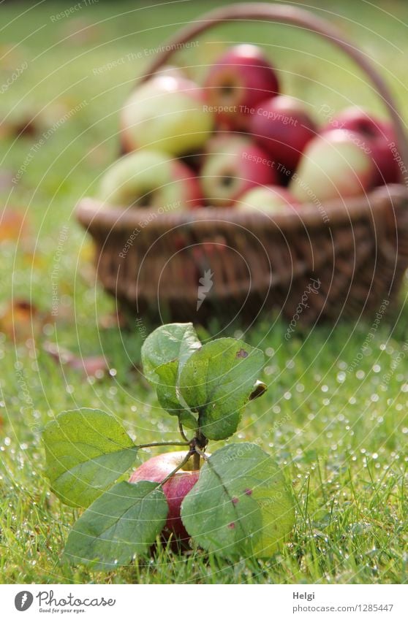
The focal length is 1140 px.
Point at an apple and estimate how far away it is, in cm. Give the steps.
Location: (150, 182)
Endpoints: (102, 178), (199, 187)
Size in the image = sqrt((199 - 102)^2 + (187 - 178)^2) = 97 px
True size ≈ 7.7 cm
Depth = focal length * true size / size in the image = 1140 * 7.7 / 97 = 90.5 cm
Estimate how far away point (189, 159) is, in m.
0.94
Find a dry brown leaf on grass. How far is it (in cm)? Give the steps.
Location: (77, 361)
Endpoints: (44, 348), (106, 372)
Size in the image = sqrt((106 - 44)^2 + (372 - 348)^2) = 66 px
True size ≈ 4.8 cm
Depth = focal length * true size / size in the image = 1140 * 4.8 / 66 = 82.9 cm
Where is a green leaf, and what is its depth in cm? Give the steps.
Location: (240, 504)
Endpoints: (237, 557), (243, 443)
Size in the image = sqrt((243 - 237)^2 + (557 - 443)^2) = 114 px
True size ≈ 5.7 cm
Depth = focal length * true size / size in the image = 1140 * 5.7 / 114 = 57.0 cm
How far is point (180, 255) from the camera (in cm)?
84.6
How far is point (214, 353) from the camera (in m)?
0.57
